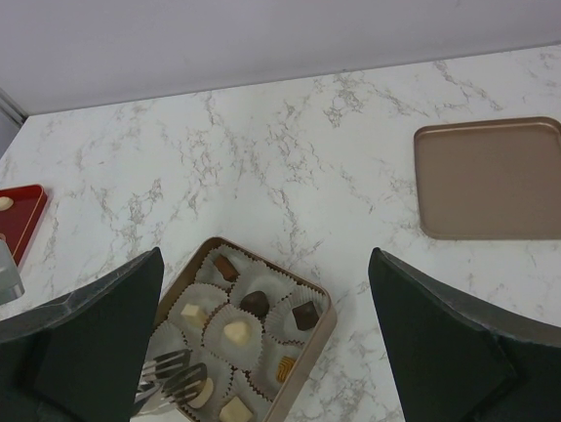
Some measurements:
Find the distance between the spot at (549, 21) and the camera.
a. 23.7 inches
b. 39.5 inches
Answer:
a. 23.7 inches
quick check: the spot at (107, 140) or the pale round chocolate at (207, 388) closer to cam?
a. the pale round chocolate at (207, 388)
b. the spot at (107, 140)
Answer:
a. the pale round chocolate at (207, 388)
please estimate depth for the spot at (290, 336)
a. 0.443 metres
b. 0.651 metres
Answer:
a. 0.443 metres
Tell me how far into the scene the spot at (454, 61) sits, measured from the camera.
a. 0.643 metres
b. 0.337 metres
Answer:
a. 0.643 metres
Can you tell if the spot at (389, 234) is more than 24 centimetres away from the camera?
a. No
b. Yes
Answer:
b. Yes
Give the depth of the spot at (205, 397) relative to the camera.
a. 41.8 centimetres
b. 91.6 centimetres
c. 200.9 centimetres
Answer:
a. 41.8 centimetres
